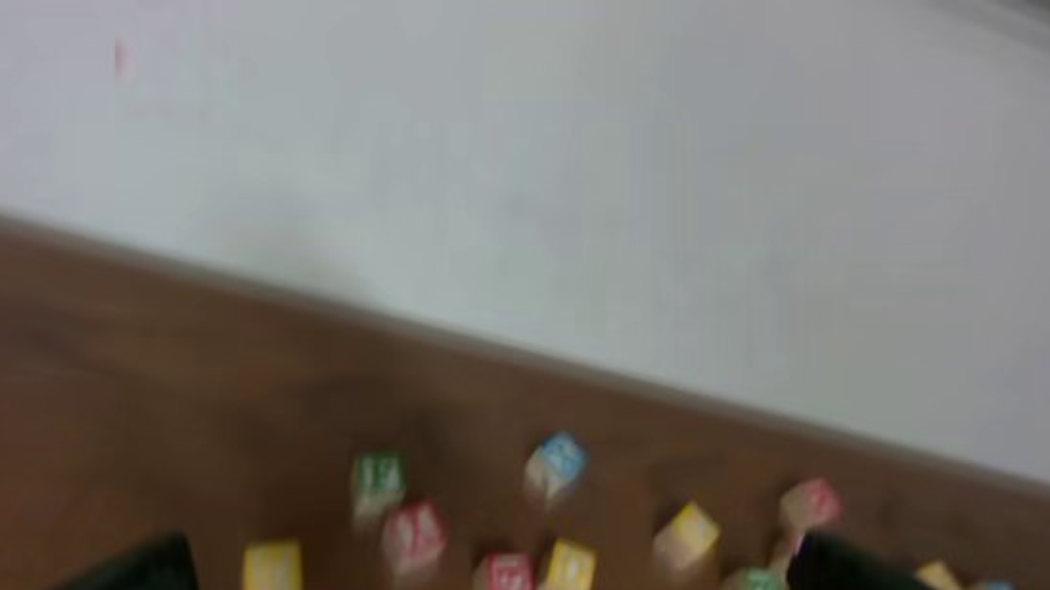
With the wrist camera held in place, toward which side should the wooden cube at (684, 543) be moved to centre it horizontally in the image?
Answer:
Left.
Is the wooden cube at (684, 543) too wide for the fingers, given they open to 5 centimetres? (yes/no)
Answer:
No.
